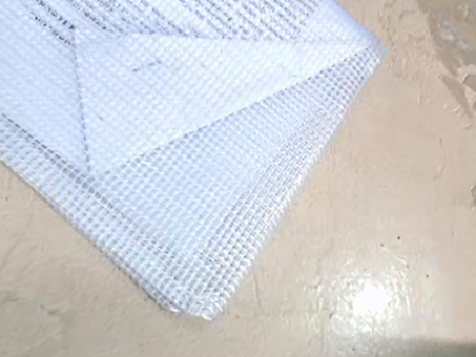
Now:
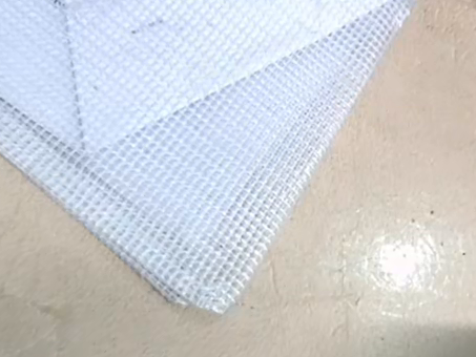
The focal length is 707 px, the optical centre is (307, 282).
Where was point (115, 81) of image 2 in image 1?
[118, 113]
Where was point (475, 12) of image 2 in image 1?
[438, 62]
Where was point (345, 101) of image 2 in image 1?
[322, 137]
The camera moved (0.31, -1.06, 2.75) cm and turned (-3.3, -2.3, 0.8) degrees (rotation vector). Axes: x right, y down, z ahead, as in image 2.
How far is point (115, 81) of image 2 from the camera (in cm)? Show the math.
In image 1: (118, 113)
Lens distortion: small, but non-square pixels can throw off triangulation
Depth by eye ≈ 23.4 cm
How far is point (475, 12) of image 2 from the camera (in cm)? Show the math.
In image 1: (438, 62)
Lens distortion: small, but non-square pixels can throw off triangulation
Depth by eye ≈ 32.5 cm
